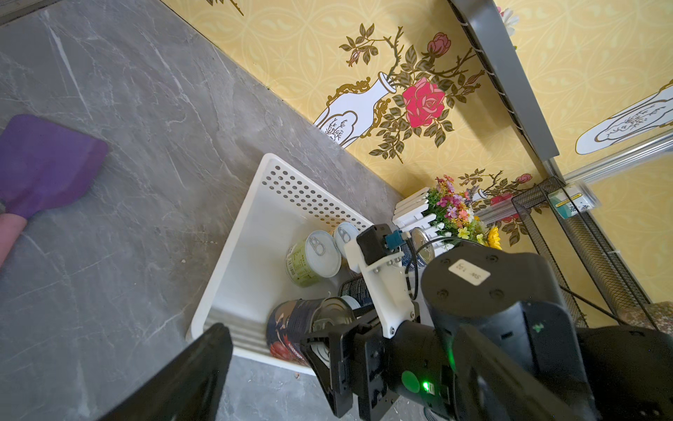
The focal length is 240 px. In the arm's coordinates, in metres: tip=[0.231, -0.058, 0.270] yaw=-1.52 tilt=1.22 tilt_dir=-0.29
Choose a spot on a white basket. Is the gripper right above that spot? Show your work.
White basket: pixel (288, 208)
Where the gripper would land: (174, 367)
Error right in the image ≈ 0.109 m
Error up in the image ≈ 0.247 m
Image right, in the arm's axes = (cos(yaw), sin(yaw)) = (cos(-1.52), sin(-1.52)) = (0.051, -0.999)
Image up, in the arm's axes = (-sin(yaw), cos(yaw)) = (0.999, 0.051)
Move = error right * image right + error up * image up = 0.109 * (0.051, -0.999) + 0.247 * (0.999, 0.051) = (0.252, -0.096) m
Goal = tip + move = (0.231, -0.058) + (0.252, -0.096) = (0.483, -0.154) m
Length of the move = sqrt(0.252^2 + (-0.096)^2) = 0.270 m
Lined up (within 0.02 m)? 0.270 >= 0.02, so no
